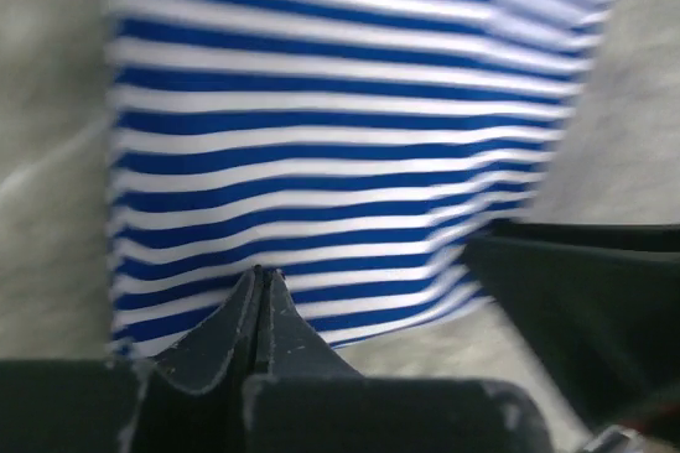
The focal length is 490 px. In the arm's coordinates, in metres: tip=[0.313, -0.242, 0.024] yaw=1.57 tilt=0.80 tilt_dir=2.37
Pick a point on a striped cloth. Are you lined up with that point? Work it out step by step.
Striped cloth: at (340, 97)
Going straight down, the gripper lands at: (247, 270)
Gap right in the image ≈ 0.034 m
Gap up in the image ≈ 0.054 m
Image right, in the arm's axes = (cos(yaw), sin(yaw)) = (cos(1.57), sin(1.57)) = (0.001, 1.000)
Image up, in the arm's axes = (-sin(yaw), cos(yaw)) = (-1.000, 0.001)
Move = gap right · image right + gap up · image up = 0.034 · (0.001, 1.000) + 0.054 · (-1.000, 0.001) = (-0.054, 0.034) m
Target = tip + move = (0.313, -0.242) + (-0.054, 0.034) = (0.259, -0.208) m
Length of the move = √((-0.054)² + 0.034²) = 0.064 m
Lined up (within 0.02 m)? 0.064 ≥ 0.02, so no
